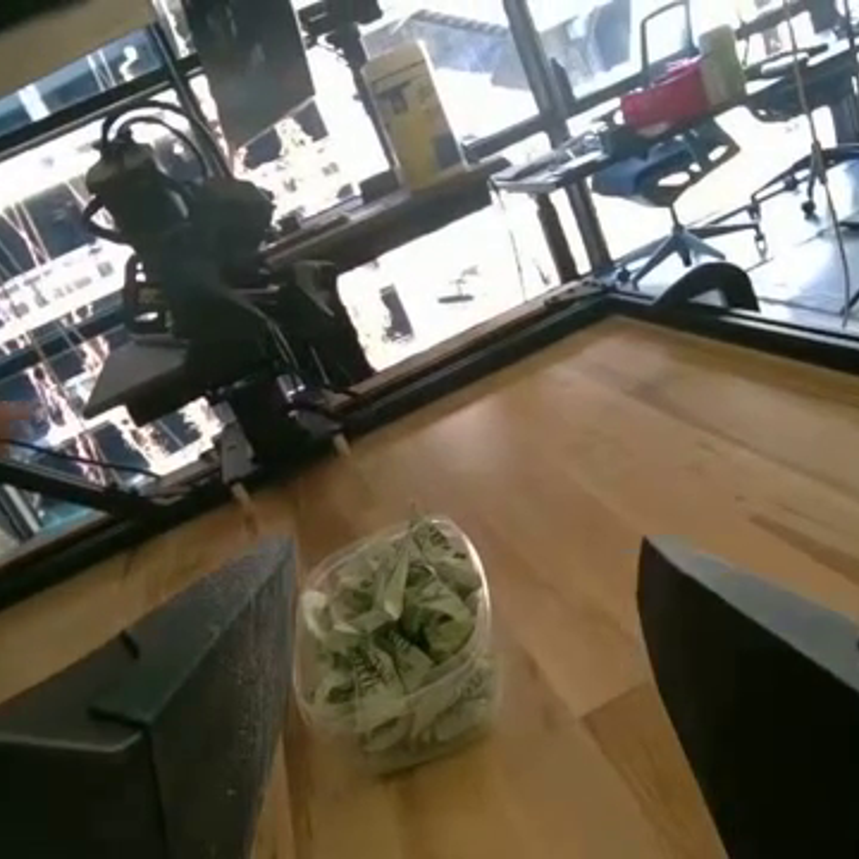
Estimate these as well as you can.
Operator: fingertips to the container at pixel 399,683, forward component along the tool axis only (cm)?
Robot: 18.6 cm
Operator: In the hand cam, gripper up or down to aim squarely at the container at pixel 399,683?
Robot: down
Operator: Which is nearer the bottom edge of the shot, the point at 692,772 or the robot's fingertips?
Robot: the point at 692,772
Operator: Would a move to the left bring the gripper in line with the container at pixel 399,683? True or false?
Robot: true
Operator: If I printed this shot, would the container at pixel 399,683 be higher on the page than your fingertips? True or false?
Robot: false
